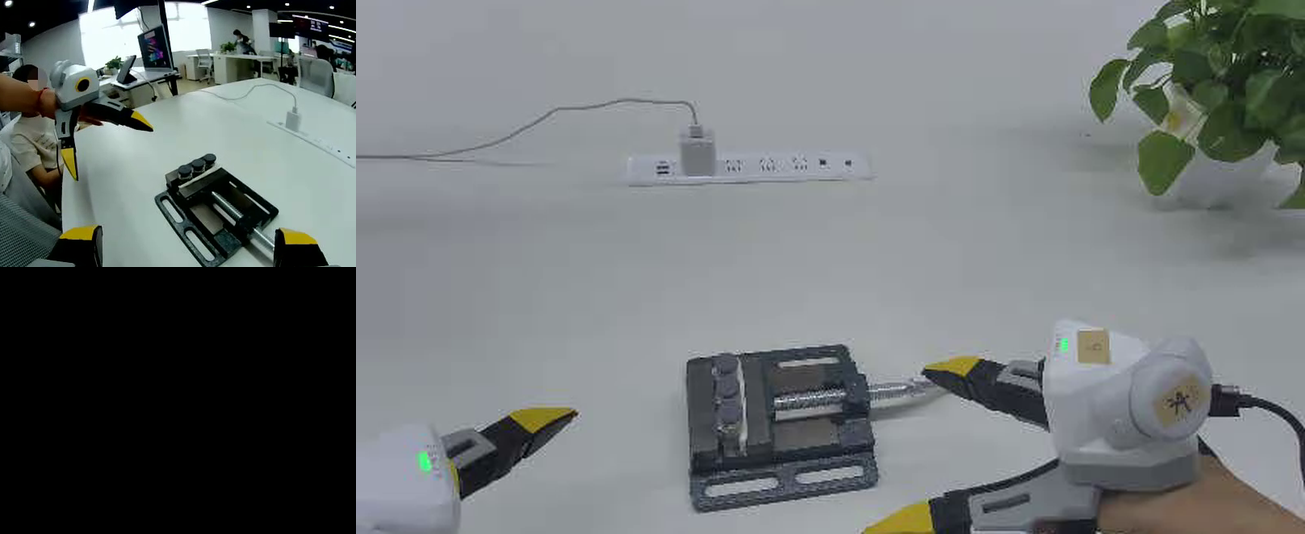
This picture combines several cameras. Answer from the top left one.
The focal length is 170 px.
For this image, determine the depth of the monitor near 153,47.
A) 80.6 centimeters
B) 38.5 centimeters
A
How much is the distance from point 167,50 to the monitor near 153,47?
A) 18.9 centimeters
B) 8.9 centimeters
C) 13.0 centimeters
C
Where along the depth axis is point 244,204, counting from the camera?
A) 20.8 centimeters
B) 34.6 centimeters
A
Is point 45,103 more in the foreground than point 167,50?
A) No
B) Yes
B
Give me the depth of point 55,53.
A) 2174.4 centimeters
B) 1116.7 centimeters
C) 573.5 centimeters
D) 294.6 centimeters
D
Is it more than 40 centimeters from the camera to point 163,215?
A) Yes
B) No
B
Please determine how far apart point 244,204 and point 55,53 are.
A) 452.1 centimeters
B) 1455.7 centimeters
C) 811.3 centimeters
A
